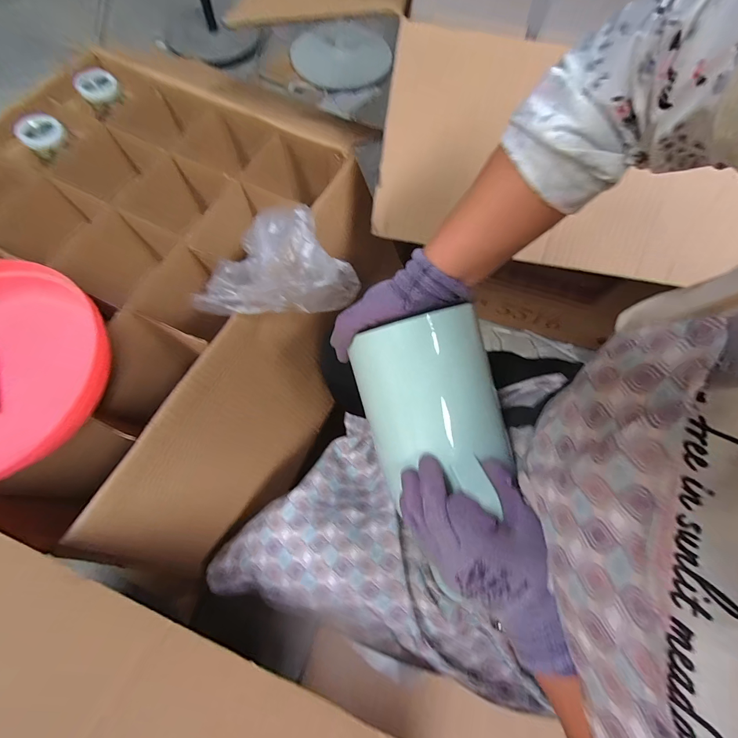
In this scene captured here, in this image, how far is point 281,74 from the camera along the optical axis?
1222 mm

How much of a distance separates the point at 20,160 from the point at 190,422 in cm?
49.9

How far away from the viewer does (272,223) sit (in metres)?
0.47

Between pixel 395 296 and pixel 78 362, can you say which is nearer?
pixel 395 296

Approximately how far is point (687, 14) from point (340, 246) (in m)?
0.40

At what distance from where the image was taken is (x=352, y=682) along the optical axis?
1.460 ft

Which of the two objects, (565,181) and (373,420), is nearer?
(565,181)

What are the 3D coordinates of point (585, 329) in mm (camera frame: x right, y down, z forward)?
(555, -100, 885)

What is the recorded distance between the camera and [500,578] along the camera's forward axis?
23.9 cm

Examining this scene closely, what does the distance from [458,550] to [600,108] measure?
0.31 m

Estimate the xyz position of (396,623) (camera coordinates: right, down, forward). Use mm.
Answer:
(28, 256, 348)

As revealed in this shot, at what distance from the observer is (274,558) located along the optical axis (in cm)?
36.9

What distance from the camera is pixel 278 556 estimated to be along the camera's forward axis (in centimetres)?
36.8

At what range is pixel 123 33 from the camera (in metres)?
1.31

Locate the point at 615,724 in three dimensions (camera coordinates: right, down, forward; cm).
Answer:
(12.4, 17.8, 17.3)

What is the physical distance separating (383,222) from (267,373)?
0.841 ft

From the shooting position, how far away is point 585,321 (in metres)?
0.86

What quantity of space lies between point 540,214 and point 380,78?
1226 mm

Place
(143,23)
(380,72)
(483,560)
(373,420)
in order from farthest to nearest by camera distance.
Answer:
1. (143,23)
2. (380,72)
3. (373,420)
4. (483,560)

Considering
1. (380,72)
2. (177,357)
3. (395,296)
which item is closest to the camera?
(395,296)

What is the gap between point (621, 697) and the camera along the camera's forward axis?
17.0cm

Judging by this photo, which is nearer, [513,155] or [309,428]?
[513,155]

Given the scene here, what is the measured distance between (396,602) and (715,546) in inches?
10.92
